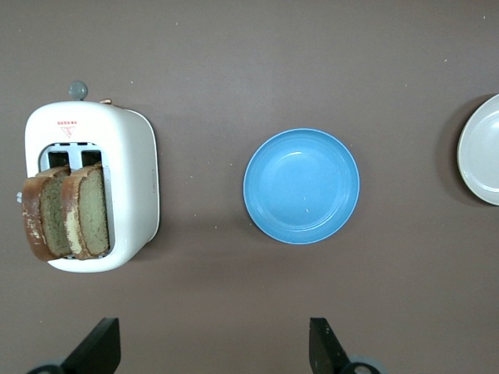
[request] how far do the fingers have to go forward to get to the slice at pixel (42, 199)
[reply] 19.1 centimetres
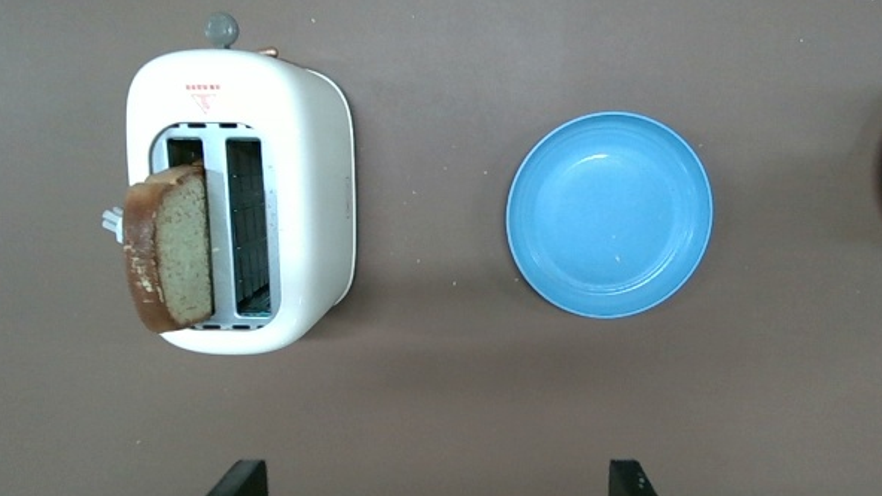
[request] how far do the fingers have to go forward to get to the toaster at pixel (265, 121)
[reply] 24.7 centimetres
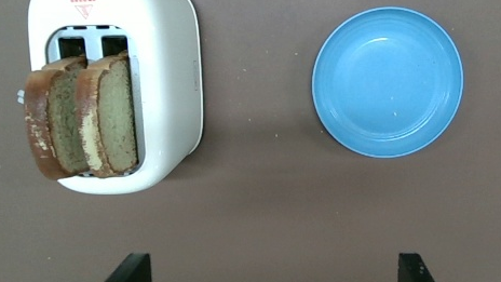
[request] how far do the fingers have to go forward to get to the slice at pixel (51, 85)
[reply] 19.3 centimetres
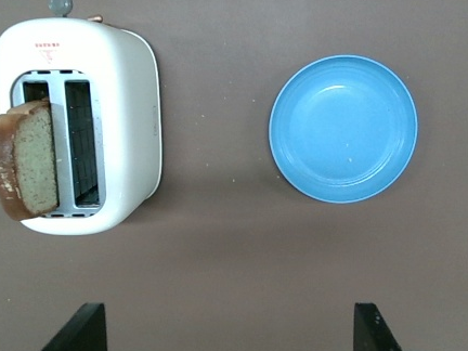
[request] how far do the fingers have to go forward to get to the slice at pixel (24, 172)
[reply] 20.9 centimetres
